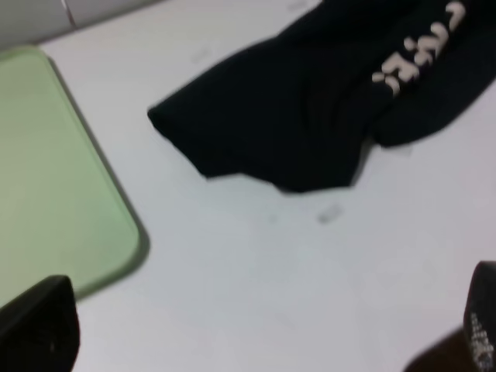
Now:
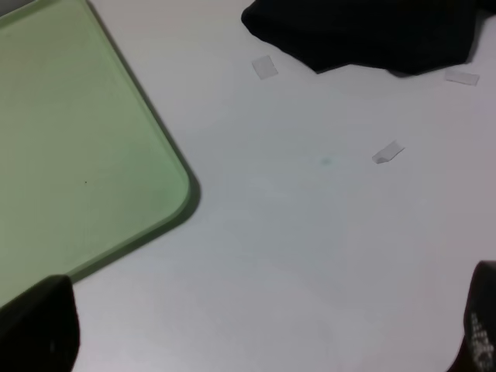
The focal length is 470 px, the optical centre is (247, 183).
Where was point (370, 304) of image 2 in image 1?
[310, 361]
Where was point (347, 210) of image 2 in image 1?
[291, 267]
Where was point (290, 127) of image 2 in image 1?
[240, 185]
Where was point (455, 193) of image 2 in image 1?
[390, 254]
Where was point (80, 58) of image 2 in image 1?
[36, 109]
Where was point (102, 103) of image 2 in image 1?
[56, 154]
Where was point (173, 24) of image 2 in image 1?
[132, 82]
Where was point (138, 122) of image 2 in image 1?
[91, 174]
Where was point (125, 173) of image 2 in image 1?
[74, 226]
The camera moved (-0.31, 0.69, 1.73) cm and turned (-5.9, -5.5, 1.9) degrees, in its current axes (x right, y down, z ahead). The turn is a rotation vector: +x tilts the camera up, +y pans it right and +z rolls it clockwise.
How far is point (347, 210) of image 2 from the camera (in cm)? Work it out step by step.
Match in image 1: (291, 267)
Lens distortion: small
With the camera's turn undone = (291, 267) rotated by (5.9, 5.5, -1.9) degrees = (338, 216)
Disparity in x = 338 − 347 = -9 px, too small to triangulate
Estimated depth ≈ 38.0 cm
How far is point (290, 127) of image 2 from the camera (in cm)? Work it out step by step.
Match in image 1: (240, 185)
Lens distortion: small
With the camera's turn undone = (240, 185) rotated by (5.9, 5.5, -1.9) degrees = (285, 136)
Disparity in y = 136 − 127 = 9 px, too small to triangulate
Estimated depth ≈ 43.1 cm
